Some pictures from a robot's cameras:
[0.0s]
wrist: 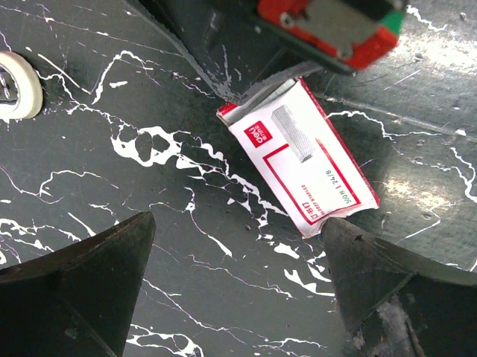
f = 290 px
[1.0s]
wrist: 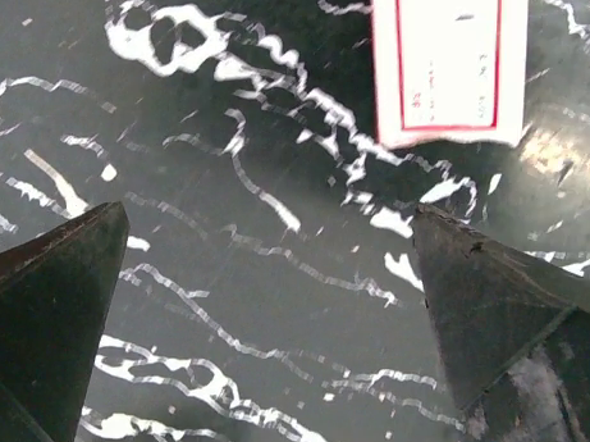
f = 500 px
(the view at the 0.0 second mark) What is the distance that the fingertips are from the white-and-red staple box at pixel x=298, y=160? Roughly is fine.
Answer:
4 cm.
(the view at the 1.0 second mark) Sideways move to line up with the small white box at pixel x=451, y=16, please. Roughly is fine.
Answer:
5 cm to the right.
